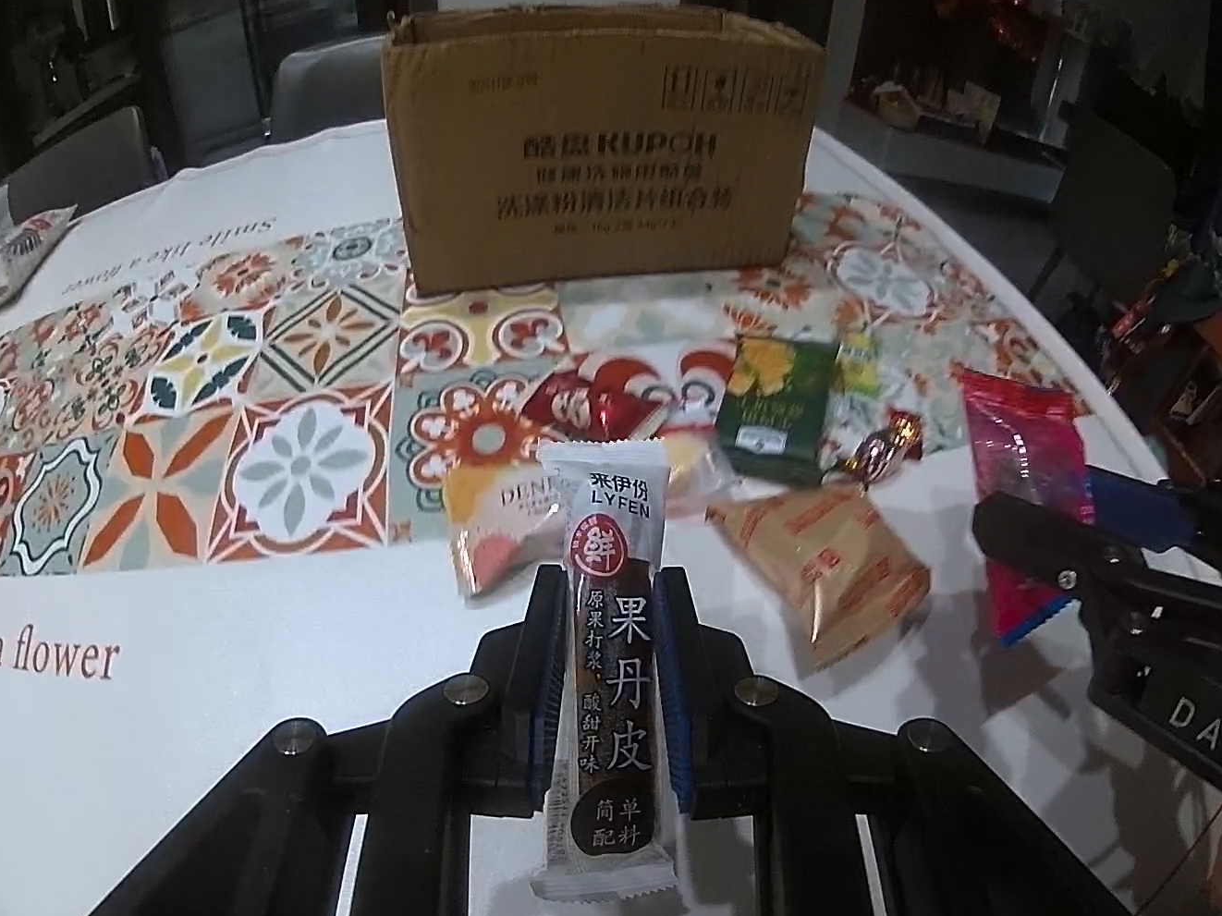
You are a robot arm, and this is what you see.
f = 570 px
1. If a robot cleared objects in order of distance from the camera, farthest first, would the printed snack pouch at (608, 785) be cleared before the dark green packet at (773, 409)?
no
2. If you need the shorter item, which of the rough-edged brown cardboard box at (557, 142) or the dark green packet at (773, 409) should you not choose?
the rough-edged brown cardboard box
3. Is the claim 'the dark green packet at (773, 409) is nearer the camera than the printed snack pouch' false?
yes
